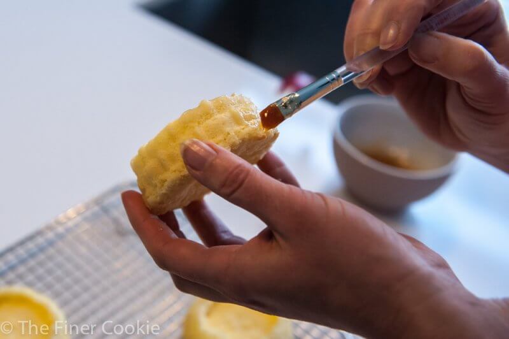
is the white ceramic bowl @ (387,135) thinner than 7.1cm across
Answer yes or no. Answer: no
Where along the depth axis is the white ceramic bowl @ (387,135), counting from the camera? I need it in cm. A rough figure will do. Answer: 55cm
